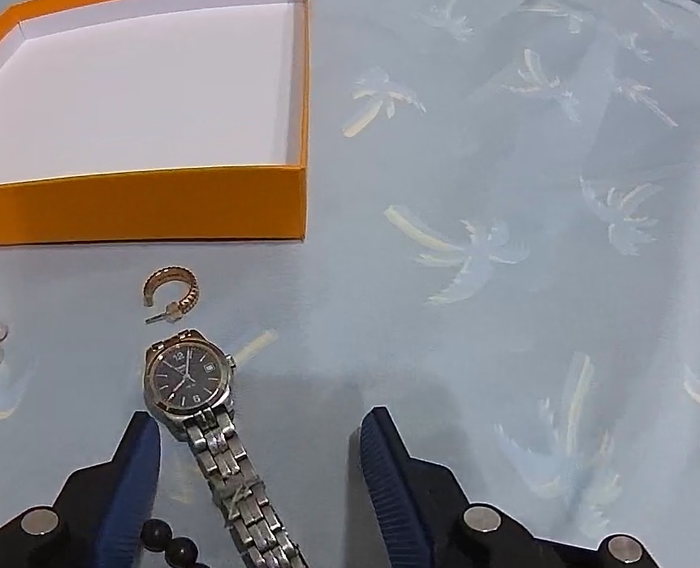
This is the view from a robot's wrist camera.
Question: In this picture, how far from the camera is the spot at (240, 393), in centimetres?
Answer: ~13.4 cm

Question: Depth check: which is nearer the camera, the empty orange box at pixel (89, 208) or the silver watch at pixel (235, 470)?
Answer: The silver watch

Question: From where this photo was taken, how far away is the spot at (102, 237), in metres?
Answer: ~0.159 m

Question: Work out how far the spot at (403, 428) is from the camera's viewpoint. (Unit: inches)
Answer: ~5.1 in

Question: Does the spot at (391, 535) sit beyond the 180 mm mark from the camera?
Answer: Nope

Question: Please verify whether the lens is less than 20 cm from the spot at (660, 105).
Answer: Nope

